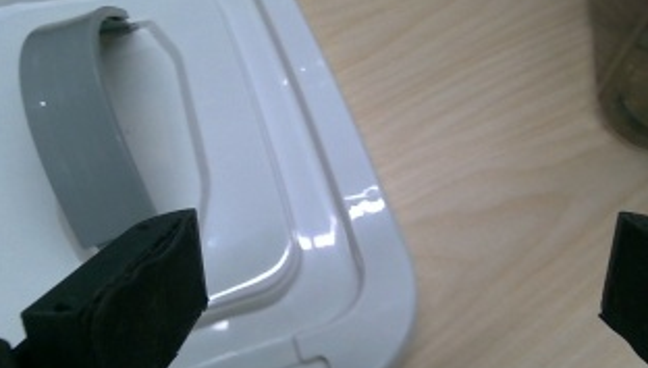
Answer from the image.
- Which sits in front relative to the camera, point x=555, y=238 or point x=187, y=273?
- Point x=187, y=273 sits closer.
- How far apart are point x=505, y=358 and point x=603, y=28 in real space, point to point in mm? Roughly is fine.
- Looks like 201 mm.
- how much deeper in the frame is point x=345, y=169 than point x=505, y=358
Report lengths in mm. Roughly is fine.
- Roughly 28 mm.
